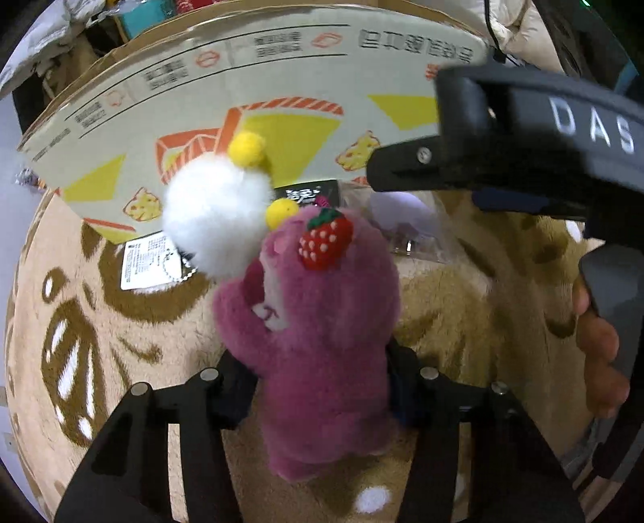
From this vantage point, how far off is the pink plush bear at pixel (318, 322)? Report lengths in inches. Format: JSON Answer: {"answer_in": 2.9}
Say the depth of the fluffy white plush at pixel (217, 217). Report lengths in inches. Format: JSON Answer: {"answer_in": 3.8}
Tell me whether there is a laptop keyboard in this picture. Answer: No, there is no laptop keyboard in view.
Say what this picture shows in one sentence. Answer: Black gripper jaws sit on either side of a small pink plush toy on a tan patterned fabric, with a white pom-pom and a printed box behind it.
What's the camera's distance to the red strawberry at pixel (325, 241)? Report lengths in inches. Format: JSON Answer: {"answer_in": 2.7}
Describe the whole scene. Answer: A pink plush toy with a strawberry on it lies between two black gripper jaws on a tan fabric with brown patterns. Behind it are a fluffy white ball with yellow pom-poms, some clear plastic packaging and a box printed with yellow and orange shapes. At the right, a person's fingers are visible beside another black device with white lettering.
